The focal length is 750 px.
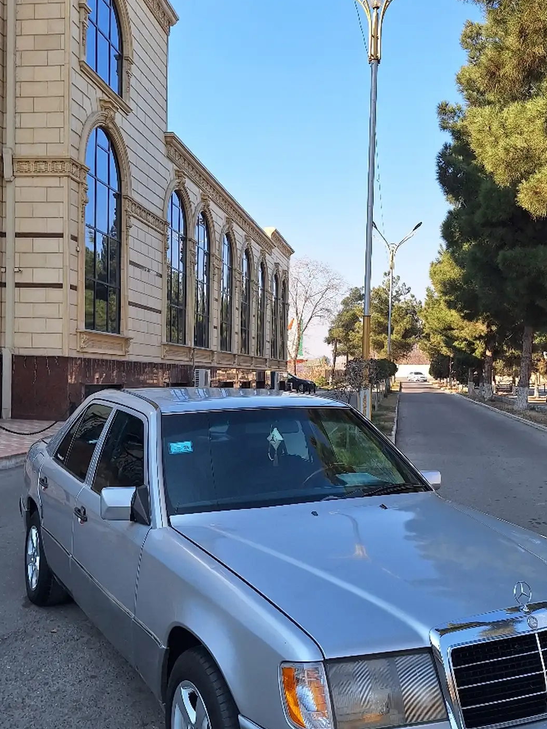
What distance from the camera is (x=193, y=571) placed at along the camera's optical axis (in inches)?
108

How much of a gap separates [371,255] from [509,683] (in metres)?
14.1

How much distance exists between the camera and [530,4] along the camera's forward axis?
11576 mm

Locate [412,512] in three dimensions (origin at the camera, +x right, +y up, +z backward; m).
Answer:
(0.64, -0.68, -3.40)

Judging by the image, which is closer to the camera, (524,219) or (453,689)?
(453,689)

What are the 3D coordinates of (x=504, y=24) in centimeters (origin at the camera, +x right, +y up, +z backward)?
(382, 559, -1254)

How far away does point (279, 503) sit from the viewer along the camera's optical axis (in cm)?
342

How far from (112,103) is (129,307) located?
21.9 ft

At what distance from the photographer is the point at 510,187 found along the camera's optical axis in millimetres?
24138

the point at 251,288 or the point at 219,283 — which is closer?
the point at 219,283

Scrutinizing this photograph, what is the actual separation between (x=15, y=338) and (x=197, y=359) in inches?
612

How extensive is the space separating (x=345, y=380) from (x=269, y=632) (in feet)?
67.0

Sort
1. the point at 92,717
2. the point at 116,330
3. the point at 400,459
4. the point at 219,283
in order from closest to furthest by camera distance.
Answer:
the point at 92,717 → the point at 400,459 → the point at 116,330 → the point at 219,283

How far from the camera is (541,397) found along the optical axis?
63.8m

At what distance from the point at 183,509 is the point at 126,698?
3.95 feet

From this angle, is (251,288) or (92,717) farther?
(251,288)

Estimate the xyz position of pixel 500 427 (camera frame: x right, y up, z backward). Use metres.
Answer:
(7.61, -2.11, -24.90)

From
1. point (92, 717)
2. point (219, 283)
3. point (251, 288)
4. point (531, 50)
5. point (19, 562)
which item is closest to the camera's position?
point (92, 717)

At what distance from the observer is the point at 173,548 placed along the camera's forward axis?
2.97 meters

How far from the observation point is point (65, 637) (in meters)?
4.61

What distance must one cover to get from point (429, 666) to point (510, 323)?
34635mm

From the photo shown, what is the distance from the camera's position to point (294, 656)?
2.19m

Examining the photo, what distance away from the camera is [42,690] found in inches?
152
